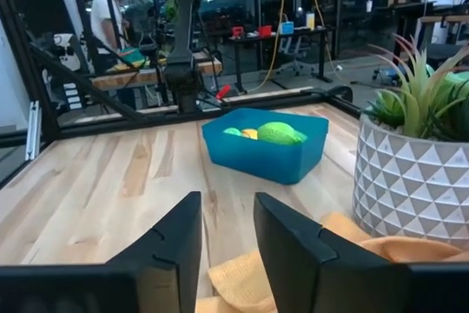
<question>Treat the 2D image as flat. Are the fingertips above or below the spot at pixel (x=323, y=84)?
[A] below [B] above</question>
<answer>A</answer>
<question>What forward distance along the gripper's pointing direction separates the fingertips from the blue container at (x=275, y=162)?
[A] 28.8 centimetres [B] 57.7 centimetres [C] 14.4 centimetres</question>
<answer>A</answer>
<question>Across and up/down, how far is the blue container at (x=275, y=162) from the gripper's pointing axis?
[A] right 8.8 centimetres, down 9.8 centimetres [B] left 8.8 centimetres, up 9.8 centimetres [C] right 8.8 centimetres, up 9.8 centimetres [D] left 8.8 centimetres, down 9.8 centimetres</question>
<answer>A</answer>
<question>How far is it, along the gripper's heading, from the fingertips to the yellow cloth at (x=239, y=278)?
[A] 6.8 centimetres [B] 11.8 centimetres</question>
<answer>B</answer>
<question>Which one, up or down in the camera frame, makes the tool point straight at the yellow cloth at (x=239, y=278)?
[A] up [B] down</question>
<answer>B</answer>
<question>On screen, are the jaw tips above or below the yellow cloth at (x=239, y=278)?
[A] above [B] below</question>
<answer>A</answer>
